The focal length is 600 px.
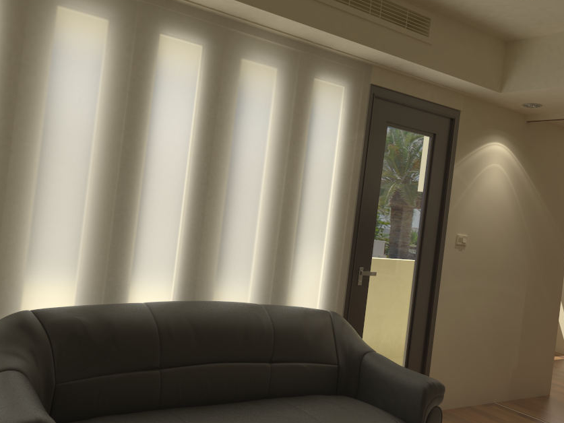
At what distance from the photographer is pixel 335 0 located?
3.93m

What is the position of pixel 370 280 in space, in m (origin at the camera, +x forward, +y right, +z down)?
(4.48, 0.67, 0.52)

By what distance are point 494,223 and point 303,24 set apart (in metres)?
2.68

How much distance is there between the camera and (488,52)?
452cm

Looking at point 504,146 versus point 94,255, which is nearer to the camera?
point 94,255

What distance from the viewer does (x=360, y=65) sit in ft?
13.7

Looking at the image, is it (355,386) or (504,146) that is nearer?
(355,386)

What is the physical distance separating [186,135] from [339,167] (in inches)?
46.0

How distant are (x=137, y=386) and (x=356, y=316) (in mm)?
1913

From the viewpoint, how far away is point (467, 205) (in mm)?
4964

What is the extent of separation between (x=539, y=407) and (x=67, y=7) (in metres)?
5.01

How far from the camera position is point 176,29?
339cm

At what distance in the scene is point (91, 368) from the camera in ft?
9.23

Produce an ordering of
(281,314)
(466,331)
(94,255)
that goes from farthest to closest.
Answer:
1. (466,331)
2. (281,314)
3. (94,255)

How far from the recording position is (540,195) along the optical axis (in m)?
5.55

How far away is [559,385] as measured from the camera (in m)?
6.30

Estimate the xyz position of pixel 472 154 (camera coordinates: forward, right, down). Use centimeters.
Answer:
(496, 158, -47)

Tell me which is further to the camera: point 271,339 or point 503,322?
point 503,322

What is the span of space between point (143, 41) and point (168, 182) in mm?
791

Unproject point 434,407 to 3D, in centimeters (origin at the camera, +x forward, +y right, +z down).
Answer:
(333, 85, 110)

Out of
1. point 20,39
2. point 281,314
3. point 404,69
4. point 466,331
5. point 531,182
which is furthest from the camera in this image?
point 531,182

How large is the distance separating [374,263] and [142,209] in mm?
1902

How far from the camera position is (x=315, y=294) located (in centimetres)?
409
